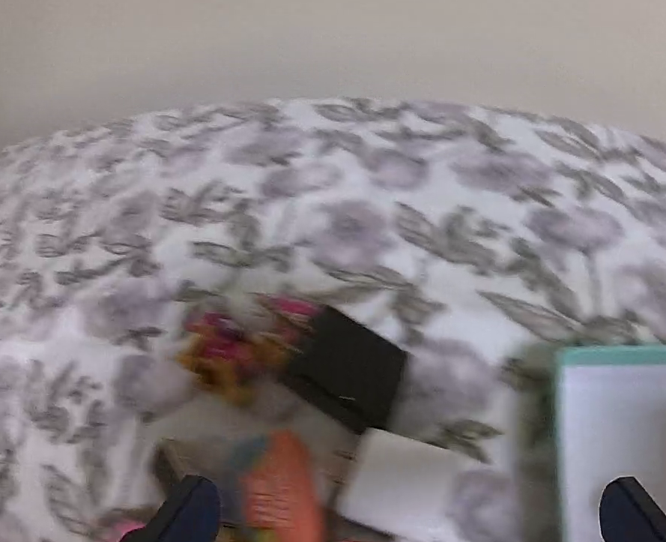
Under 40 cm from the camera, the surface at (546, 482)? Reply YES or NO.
YES.
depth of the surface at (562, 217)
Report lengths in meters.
0.286 m.
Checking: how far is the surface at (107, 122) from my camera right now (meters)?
0.556 m.
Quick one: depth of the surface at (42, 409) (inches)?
10.1 in.
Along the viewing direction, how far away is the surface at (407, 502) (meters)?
0.161 m.
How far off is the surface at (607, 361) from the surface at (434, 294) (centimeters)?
10.4 cm.
